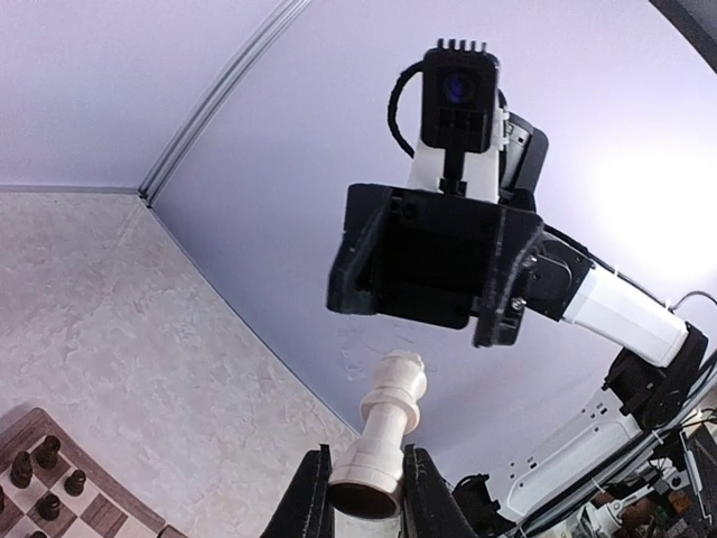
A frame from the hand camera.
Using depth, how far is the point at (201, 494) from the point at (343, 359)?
Approximately 0.385 m.
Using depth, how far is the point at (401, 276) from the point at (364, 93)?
Approximately 0.510 m.
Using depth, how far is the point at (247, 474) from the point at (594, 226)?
Approximately 0.605 m.
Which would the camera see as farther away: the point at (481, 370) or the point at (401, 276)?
The point at (481, 370).
